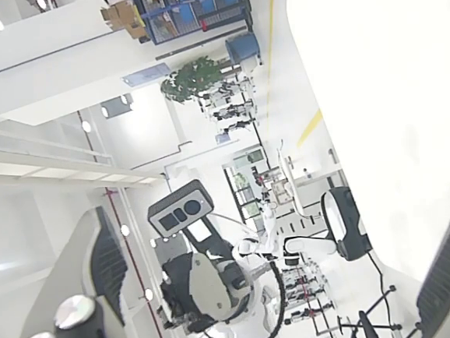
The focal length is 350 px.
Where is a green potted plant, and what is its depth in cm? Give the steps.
Position in the image: (202, 72)
Edges: (165, 96), (218, 63)
Span in pixels = sqrt((218 - 165)^2 + (96 - 63)^2) = 62 px
Real span: about 113.3 cm
Depth = focal length * real span / span in pixels = 350 * 113.3 / 62 = 639.6 cm
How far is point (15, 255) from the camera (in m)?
5.79
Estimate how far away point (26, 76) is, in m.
5.39
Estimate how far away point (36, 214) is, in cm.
650.4
